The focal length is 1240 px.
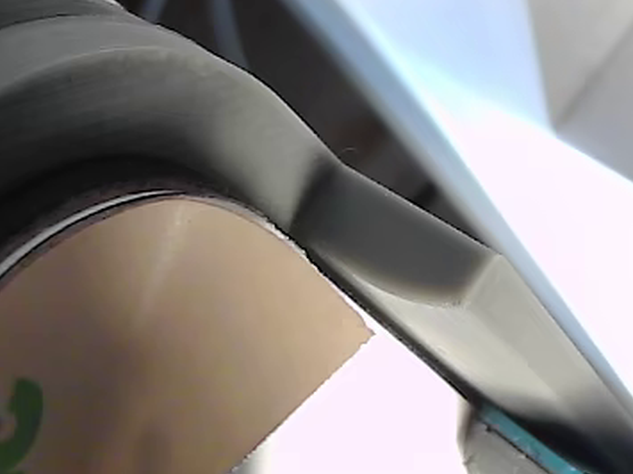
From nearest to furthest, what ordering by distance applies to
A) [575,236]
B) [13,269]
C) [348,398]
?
[13,269], [348,398], [575,236]

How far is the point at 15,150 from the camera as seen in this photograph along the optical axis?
9.6cm

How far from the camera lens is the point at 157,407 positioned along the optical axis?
0.366 feet

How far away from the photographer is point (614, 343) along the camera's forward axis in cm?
41.4

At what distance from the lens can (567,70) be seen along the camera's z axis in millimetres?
323

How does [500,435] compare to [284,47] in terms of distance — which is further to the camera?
[284,47]

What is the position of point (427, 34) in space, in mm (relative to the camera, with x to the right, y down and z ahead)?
(25, -47, 279)

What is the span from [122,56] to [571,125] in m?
0.25

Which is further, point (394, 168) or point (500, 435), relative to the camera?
point (394, 168)

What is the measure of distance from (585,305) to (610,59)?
0.299ft

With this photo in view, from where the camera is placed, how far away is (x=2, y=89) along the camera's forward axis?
0.09 meters

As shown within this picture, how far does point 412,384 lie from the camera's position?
0.465 feet

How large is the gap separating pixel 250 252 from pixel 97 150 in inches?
0.71

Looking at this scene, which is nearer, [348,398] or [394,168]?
[348,398]

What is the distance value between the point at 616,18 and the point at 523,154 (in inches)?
1.89

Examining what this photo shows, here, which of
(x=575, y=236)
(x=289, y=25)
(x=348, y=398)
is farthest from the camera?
(x=575, y=236)

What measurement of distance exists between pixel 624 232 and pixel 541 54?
0.09 m

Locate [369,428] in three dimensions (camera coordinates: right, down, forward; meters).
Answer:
(0.006, 0.022, 0.139)

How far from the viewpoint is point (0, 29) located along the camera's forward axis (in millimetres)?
100

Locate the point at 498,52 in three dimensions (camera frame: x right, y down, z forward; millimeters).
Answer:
(44, -46, 298)

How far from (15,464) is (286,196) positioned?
0.124 feet

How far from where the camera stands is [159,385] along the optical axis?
0.11 m

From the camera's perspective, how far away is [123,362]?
0.10 m
